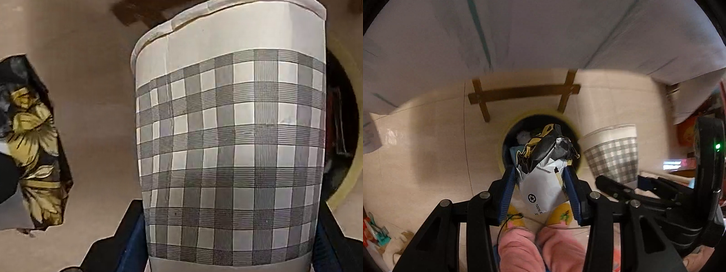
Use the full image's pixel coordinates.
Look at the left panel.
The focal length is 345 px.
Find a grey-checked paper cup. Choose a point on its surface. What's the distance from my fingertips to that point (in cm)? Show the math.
Where the fingertips would meet: at (227, 222), depth ≈ 12.9 cm
Grey-checked paper cup: at (230, 146), depth ≈ 8.9 cm
Ahead = object depth − fingertip depth = 8.9 − 12.9 = -4.0 cm
Right of the fingertips ≈ 0.0 cm
Down from the fingertips ≈ -3.2 cm
Total distance = √(ahead² + right² + down²) = √((-4.0)² + 0.0² + (-3.2)²) = 5.1 cm
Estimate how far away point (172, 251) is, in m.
0.094
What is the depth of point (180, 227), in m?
0.093
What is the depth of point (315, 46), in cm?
9.4
